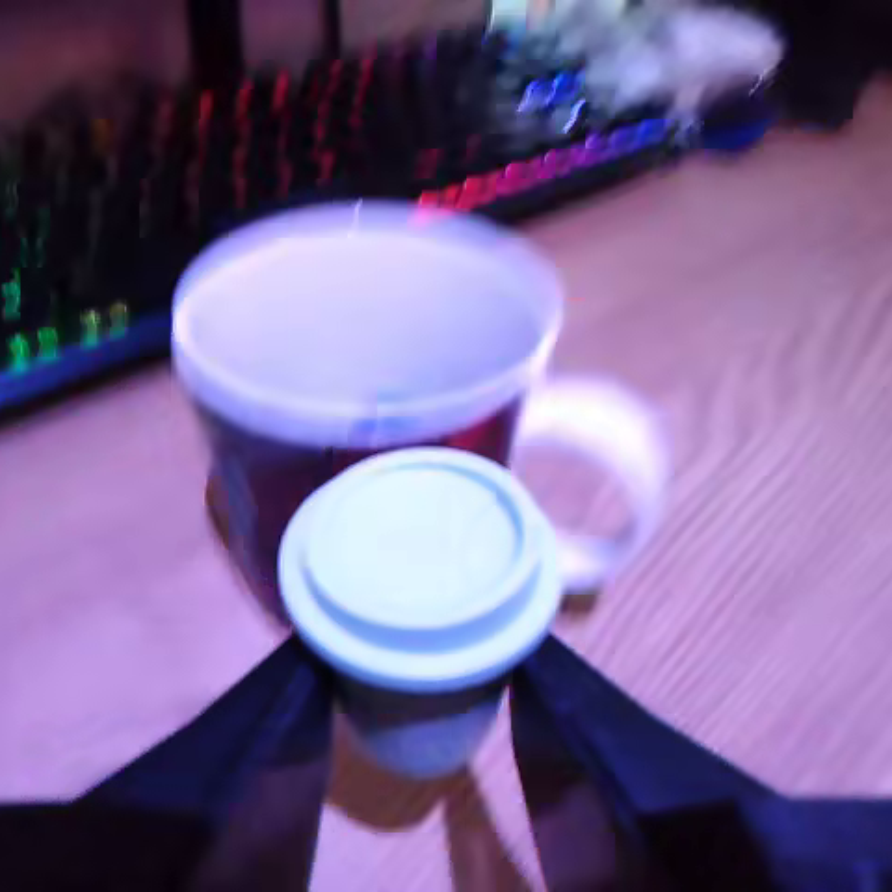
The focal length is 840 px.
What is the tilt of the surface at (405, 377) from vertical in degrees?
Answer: approximately 0 deg
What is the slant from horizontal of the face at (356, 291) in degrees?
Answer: approximately 86 deg
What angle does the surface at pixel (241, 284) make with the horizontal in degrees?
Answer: approximately 76 deg
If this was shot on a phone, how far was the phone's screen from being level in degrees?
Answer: approximately 48 deg
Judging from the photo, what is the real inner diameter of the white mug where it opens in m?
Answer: approximately 0.077 metres
